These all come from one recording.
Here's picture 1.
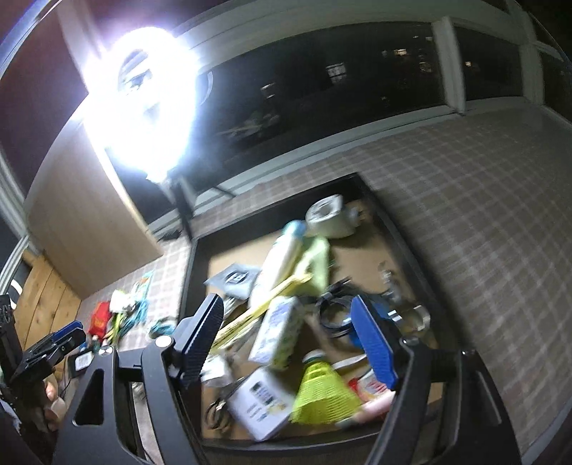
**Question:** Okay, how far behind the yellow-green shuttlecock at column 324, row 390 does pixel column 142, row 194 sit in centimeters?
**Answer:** 40.5

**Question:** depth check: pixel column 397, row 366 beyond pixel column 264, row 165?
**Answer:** Nope

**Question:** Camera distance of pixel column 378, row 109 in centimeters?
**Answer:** 49.2

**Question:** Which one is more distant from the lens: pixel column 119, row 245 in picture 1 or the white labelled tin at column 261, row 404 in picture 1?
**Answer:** pixel column 119, row 245 in picture 1

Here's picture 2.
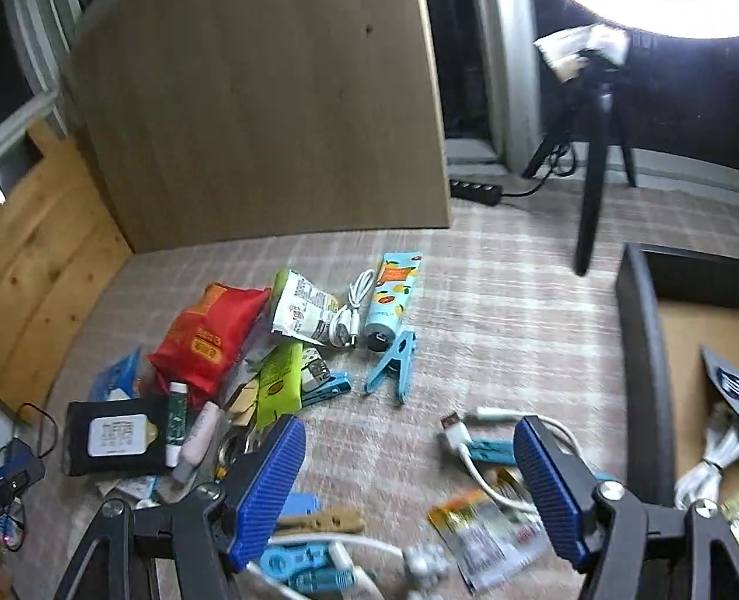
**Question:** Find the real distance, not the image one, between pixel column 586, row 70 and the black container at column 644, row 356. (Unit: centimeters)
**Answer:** 23.4

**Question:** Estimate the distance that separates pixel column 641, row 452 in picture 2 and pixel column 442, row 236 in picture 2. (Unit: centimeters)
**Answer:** 26.2

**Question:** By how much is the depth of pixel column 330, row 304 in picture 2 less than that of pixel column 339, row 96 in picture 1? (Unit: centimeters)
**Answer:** 16.3

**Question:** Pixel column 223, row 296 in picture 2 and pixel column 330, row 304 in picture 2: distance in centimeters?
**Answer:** 9.6

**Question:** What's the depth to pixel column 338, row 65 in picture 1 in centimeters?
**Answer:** 40.6

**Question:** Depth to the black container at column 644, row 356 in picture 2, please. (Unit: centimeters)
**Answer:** 17.0

